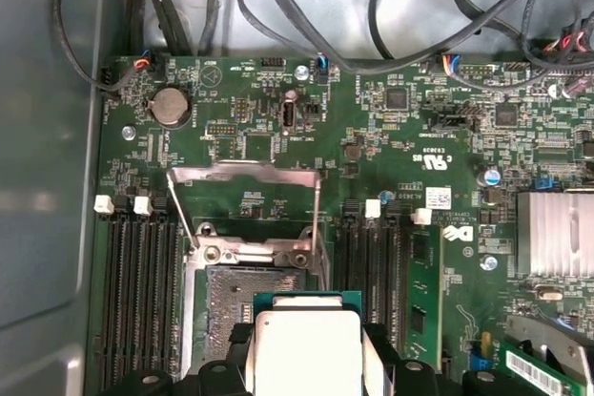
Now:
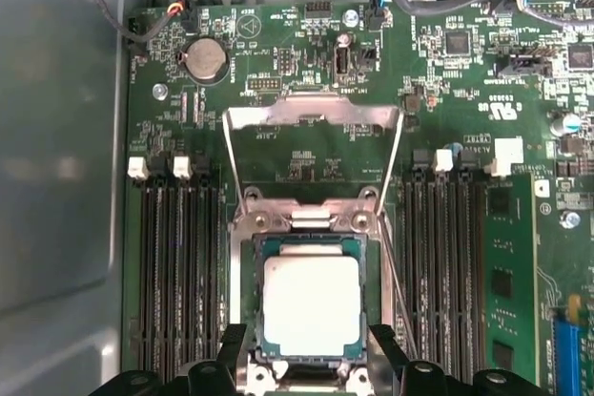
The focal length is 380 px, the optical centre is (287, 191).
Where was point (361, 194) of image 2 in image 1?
[303, 233]
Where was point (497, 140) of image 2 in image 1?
[428, 188]
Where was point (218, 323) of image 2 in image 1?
[172, 342]
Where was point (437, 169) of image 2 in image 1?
[366, 216]
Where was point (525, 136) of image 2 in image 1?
[454, 186]
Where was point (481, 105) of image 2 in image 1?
[415, 156]
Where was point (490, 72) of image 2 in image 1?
[425, 127]
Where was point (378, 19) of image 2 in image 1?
[323, 77]
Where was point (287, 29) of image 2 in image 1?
[244, 80]
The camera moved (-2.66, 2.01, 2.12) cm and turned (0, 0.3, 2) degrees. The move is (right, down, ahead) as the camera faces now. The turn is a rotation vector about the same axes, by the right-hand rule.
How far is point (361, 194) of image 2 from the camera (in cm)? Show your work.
In image 1: (303, 233)
Lens distortion: small
With the camera's turn undone = (303, 233) rotated by (0, -0.3, -2) degrees = (302, 232)
Shift in x = 302 − 361 = -59 px
Pixels from centre = 302 − 287 = 15 px
Depth = (focal length × move right − pixels from centre × move ahead) ÷ shift = (380 × (-2.66) − 15 × 2.12) ÷ (-59) = (-1010.8 − 31.8) ÷ (-59) = -1042.6 ÷ (-59) = 17.7 cm
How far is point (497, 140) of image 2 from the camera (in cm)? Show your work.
In image 1: (428, 188)
Lens distortion: small
With the camera's turn undone = (428, 188) rotated by (0, -0.3, -2) degrees = (426, 183)
Shift in x = 426 − 497 = -71 px
Pixels from centre = 426 − 287 = 139 px
Depth = (focal length × move right − pixels from centre × move ahead) ÷ shift = (380 × (-2.66) − 139 × 2.12) ÷ (-71) = (-1010.8 − 294.68) ÷ (-71) = -1305.48 ÷ (-71) = 18.4 cm
